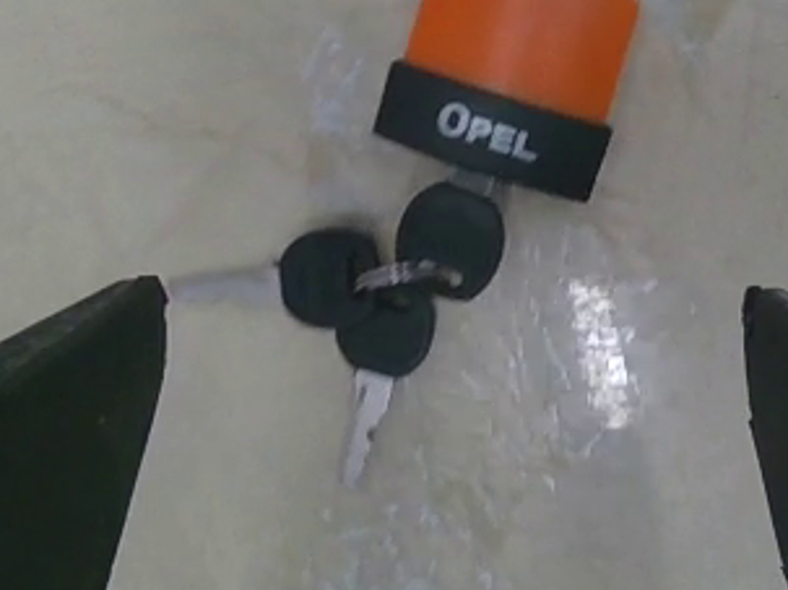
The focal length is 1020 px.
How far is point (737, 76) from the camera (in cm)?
21.3
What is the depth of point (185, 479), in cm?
24.5
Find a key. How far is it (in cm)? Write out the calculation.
Pixel: (453, 219)
Opposite edges: (402, 221), (503, 246)
Apparent span = sqrt((503 - 402)**2 + (246 - 221)**2) = 104 px
Real span ~ 2.1 cm
Distance = focal length * real span / apparent span = 1020 * 2.1 / 104 = 20.6 cm
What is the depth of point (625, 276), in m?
0.224
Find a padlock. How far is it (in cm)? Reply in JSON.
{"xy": [500, 89], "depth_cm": 19.5}
